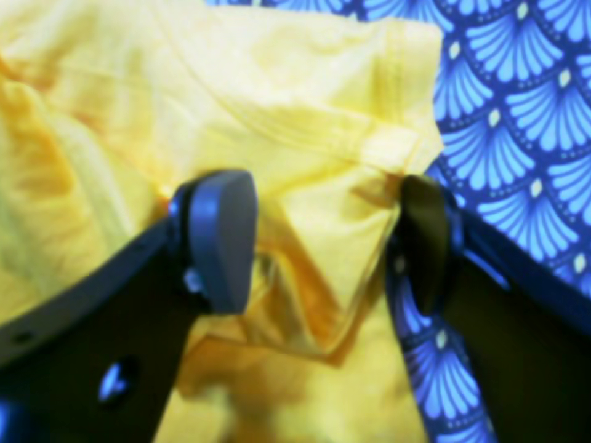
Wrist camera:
**Which sits further from the lens, point (x=341, y=155) or point (x=492, y=304)?**
point (x=341, y=155)

**Who is nearer to the camera, point (x=141, y=251) or point (x=399, y=116)?**
point (x=141, y=251)

**Is point (x=173, y=357) or is point (x=80, y=143) the farther one from the camera?**
point (x=80, y=143)

**Give the depth of point (x=276, y=86) relative to the camera.**
98 millimeters

**Distance, point (x=341, y=155) to point (x=399, y=116)?**
21 millimeters

